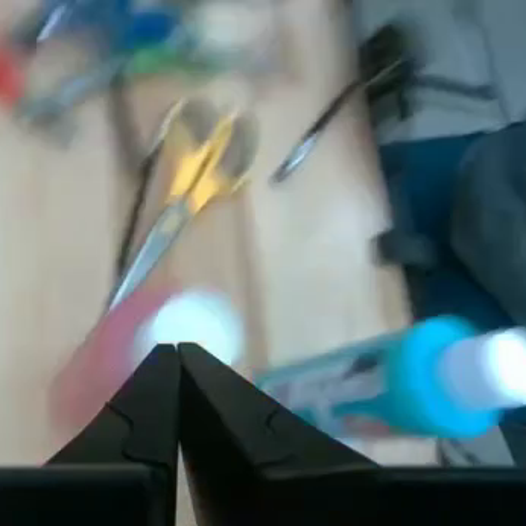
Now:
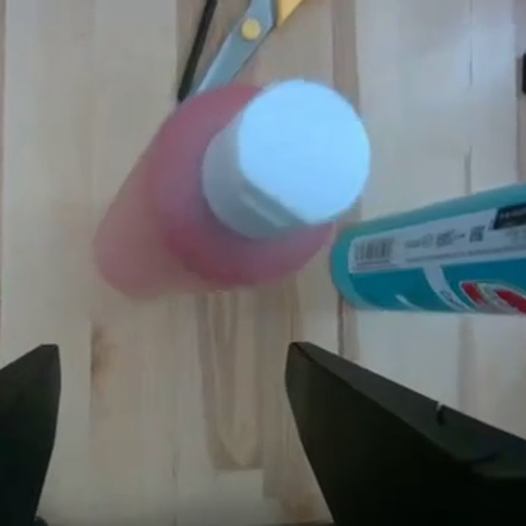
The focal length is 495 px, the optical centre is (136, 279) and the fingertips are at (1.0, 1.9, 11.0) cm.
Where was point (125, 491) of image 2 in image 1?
out of view
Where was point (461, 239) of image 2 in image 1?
[335, 380]
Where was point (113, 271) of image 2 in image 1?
[60, 416]
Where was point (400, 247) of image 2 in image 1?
[297, 388]
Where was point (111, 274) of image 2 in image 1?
[59, 418]
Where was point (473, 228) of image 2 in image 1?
[341, 372]
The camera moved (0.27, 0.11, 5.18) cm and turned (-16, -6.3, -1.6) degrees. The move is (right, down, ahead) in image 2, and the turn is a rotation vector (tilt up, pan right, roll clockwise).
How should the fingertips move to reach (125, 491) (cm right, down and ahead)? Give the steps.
Match in image 1: out of view, so can't triangulate
Estimated depth ≈ 24.9 cm
Right of the camera = (x - centre x) · depth / focal length = (125 - 136) · 24.9 / 495 = -0.6 cm
Down from the camera = (y - centre y) · depth / focal length = (491 - 279) · 24.9 / 495 = 10.7 cm
Offset = (right, down, depth) - fingertips = (-0.6, 10.7, 24.9) - (1.0, 1.9, 11.0) = (-1.6, 8.8, 13.9) cm
Would the fingertips close on that exact spot? no
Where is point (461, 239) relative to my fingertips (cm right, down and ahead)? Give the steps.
Match in image 1: (335, 380)
Lens distortion: small
With the camera's turn undone = (335, 380) rotated by (16, 6.3, 1.6) degrees = (396, 248)
Disparity in x = 396 - 461 = -65 px
Pixels from centre = 396 - 136 = 260 px
Depth = (focal length · move right - pixels from centre · move ahead) / disparity = (495 · 0.27 - 260 · 5.18) / (-65) = (133.65 - 1346.8) / (-65) = -1213.15 / (-65) = 18.7 cm
Right of the camera ≈ 12.4 cm
Down from the camera ≈ -1.5 cm
Offset = (right, down, depth) - fingertips = (12.4, -1.5, 18.7) - (1.0, 1.9, 11.0) = (11.4, -3.4, 7.7) cm
Would the fingertips close on that exact spot? no
